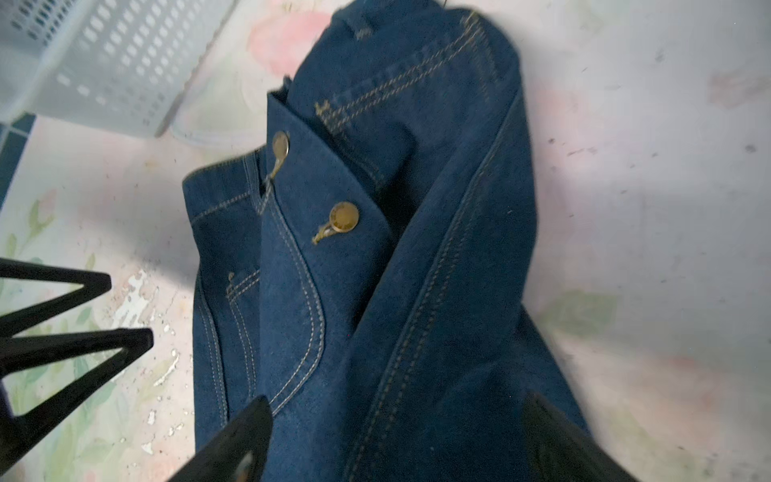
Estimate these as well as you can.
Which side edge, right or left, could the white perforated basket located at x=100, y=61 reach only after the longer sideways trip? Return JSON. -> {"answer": "right"}
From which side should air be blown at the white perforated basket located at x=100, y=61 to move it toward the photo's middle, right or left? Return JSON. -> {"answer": "left"}
